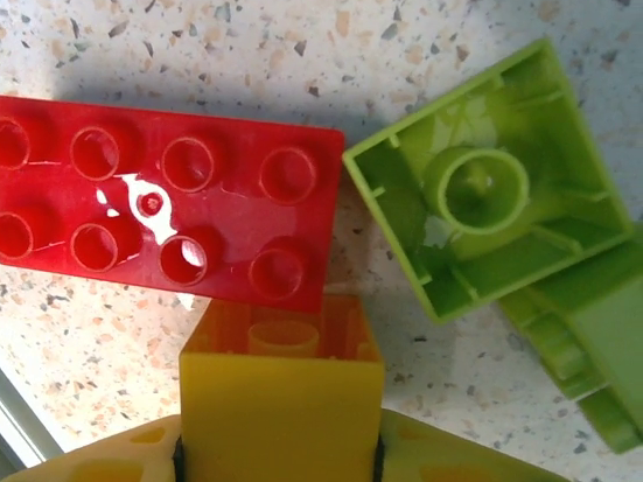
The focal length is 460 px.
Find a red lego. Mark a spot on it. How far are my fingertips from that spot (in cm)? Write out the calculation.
Where the fingertips would meet: pixel (278, 437), depth: about 9.3 cm
Red lego: pixel (214, 207), depth: about 7.8 cm
Ahead = object depth - fingertip depth = 7.8 - 9.3 = -1.5 cm
Right of the fingertips: about -1.1 cm
Down from the fingertips: about -4.5 cm
Total distance = sqrt(ahead^2 + right^2 + down^2) = sqrt((-1.5)^2 + (-1.1)^2 + (-4.5)^2) = 4.9 cm
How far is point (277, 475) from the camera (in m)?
0.07
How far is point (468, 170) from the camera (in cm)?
7.5
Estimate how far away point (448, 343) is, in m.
0.10
